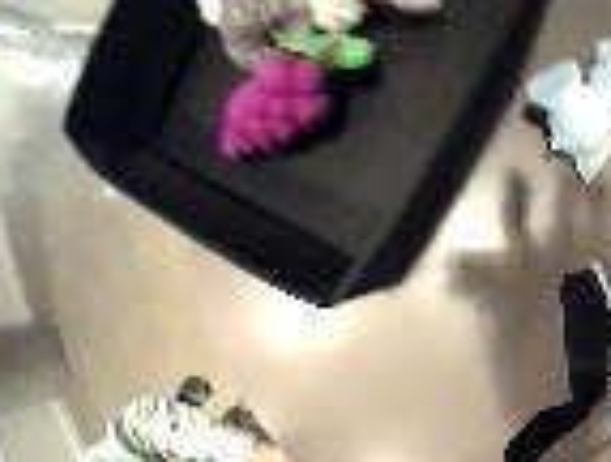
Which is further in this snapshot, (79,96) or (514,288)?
(79,96)

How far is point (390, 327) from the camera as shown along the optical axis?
0.276 m

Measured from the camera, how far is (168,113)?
1.351ft

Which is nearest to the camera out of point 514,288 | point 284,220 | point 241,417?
point 514,288

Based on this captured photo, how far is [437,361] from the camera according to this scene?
0.254m

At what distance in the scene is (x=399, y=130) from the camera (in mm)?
267

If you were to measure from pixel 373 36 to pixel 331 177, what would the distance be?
0.457ft

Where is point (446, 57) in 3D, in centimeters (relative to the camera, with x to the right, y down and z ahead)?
(11.2, -15.0, 24.9)

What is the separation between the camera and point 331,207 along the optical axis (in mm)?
292

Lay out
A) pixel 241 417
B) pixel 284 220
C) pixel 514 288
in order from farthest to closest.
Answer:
pixel 241 417
pixel 284 220
pixel 514 288

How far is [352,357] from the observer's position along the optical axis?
293 millimetres

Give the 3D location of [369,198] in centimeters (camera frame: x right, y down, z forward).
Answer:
(5.3, -2.8, 27.6)

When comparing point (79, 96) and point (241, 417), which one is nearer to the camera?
point (79, 96)

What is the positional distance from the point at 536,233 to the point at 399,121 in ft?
0.473

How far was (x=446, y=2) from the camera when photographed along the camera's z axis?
0.252 m

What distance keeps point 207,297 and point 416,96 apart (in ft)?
1.000

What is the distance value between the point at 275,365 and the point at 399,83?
0.300 m

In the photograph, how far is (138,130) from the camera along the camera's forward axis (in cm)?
39.3

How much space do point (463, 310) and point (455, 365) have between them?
50mm

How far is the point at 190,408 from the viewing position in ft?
1.716

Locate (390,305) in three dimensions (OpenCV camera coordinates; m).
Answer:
(0.074, 0.065, 0.277)

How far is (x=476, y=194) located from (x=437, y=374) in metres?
0.158
